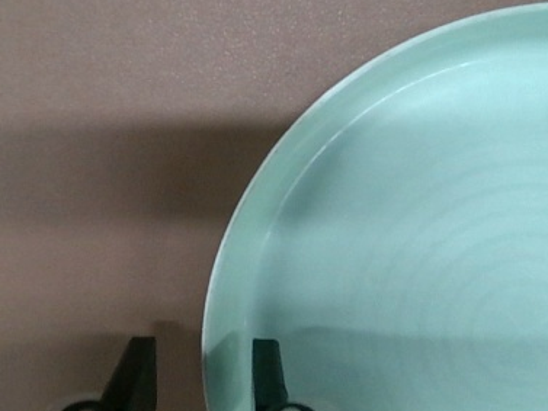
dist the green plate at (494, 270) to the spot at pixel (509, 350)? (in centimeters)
Approximately 2.4 cm.
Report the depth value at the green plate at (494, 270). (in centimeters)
Maybe 16.5 cm.
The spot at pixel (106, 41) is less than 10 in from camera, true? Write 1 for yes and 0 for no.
1
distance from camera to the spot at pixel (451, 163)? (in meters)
The depth is 0.158 m.
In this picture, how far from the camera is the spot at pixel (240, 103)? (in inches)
Somewhere near 6.2 in.
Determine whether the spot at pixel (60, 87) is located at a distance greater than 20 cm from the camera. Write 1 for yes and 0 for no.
0
